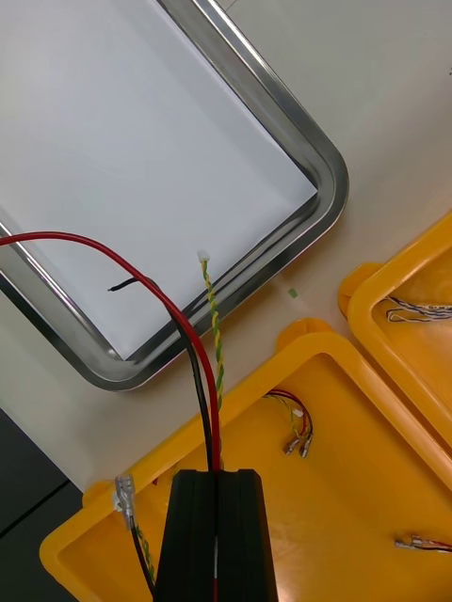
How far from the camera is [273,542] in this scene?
1.135ft

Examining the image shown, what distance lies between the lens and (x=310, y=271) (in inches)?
11.69

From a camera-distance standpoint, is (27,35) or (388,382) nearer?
(388,382)

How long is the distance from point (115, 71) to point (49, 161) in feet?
0.283

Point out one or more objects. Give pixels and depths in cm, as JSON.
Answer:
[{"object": "metal tray", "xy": [321, 178], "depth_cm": 26.4}]

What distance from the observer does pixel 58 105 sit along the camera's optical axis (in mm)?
288

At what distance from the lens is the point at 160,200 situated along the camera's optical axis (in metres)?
0.294

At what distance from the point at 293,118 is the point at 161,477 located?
0.318 m

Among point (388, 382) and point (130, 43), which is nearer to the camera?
point (388, 382)

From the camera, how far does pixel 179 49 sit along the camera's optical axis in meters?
0.272

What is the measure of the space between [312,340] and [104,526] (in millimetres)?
273

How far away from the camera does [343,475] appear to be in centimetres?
32.5

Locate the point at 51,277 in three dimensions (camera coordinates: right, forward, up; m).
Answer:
(-0.143, 0.317, 0.020)

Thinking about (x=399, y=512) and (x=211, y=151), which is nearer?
(x=211, y=151)

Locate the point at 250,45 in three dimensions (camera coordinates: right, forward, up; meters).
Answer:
(0.021, 0.240, 0.167)

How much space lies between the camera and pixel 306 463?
326 mm

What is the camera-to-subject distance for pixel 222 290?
0.286 metres

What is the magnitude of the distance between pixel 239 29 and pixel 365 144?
4.89 inches
